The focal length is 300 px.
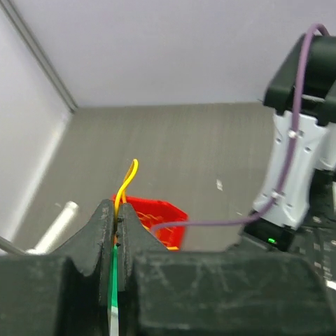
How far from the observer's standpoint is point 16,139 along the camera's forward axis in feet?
2.805

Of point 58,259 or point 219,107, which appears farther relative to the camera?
point 219,107

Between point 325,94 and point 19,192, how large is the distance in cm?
81.7

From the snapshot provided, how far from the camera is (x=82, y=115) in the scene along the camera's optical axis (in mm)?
1064

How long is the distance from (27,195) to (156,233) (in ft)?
1.457

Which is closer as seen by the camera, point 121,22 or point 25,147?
point 121,22

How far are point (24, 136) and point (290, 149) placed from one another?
2.532ft

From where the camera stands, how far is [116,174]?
871 millimetres

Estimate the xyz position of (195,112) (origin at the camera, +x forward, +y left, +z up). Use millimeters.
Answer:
(940, -79, 168)

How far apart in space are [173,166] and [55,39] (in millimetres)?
521

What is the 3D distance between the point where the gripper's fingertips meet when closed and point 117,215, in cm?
2.6

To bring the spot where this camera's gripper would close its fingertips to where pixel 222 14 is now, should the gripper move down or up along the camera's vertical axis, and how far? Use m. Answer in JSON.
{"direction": "up", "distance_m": 0.381}

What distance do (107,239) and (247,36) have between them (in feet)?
2.607

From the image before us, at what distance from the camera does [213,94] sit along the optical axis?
944mm

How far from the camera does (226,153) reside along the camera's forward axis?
0.831 m

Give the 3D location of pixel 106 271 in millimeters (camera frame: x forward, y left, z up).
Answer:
(80, 17, -28)

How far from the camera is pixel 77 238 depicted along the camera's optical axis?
0.306ft

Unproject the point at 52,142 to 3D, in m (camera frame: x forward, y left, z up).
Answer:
(1.001, 0.399, 0.089)

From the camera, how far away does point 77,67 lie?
0.944 meters

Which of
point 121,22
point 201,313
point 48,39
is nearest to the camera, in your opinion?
point 201,313

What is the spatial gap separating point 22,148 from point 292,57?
774mm

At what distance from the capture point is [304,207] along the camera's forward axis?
1.502 feet

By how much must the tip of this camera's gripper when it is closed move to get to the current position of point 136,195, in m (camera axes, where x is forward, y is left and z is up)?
(0.669, 0.059, -0.056)

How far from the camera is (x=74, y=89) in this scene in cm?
103.1

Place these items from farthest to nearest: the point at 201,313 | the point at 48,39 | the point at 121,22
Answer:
the point at 48,39, the point at 121,22, the point at 201,313

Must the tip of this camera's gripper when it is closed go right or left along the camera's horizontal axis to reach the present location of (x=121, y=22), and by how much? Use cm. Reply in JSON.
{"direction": "left", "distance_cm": 9.7}

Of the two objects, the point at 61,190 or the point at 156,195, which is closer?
the point at 156,195
